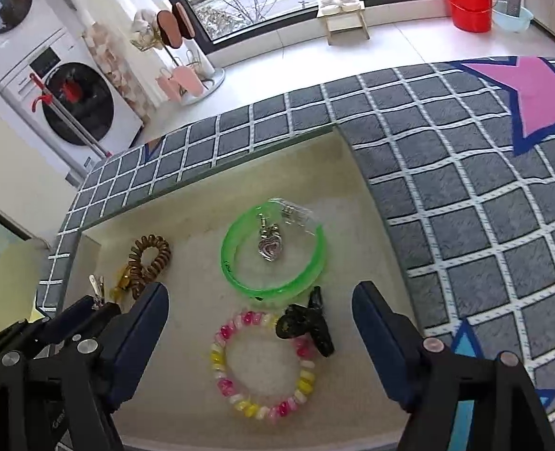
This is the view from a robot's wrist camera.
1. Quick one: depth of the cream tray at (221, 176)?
23.6 cm
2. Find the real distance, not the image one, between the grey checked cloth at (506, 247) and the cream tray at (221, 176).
22.1 cm
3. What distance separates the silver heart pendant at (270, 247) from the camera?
20.3 cm
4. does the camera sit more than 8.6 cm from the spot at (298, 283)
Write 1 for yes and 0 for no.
1
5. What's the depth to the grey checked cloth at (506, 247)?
14.7 cm
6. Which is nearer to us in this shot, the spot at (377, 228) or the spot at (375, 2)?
the spot at (377, 228)
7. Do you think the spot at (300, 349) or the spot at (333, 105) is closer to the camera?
the spot at (300, 349)
